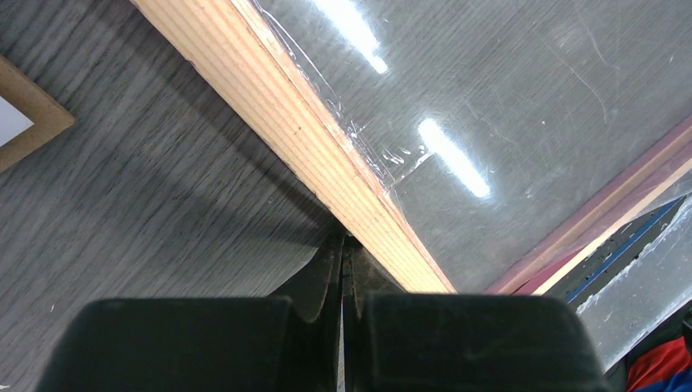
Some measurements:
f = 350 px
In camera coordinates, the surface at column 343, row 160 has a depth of 10.8 cm.
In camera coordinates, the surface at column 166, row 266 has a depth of 12.0 cm.
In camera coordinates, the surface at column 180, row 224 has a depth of 11.4 cm.
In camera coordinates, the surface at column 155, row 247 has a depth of 11.4 cm.
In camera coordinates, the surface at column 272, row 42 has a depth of 9.2 cm.
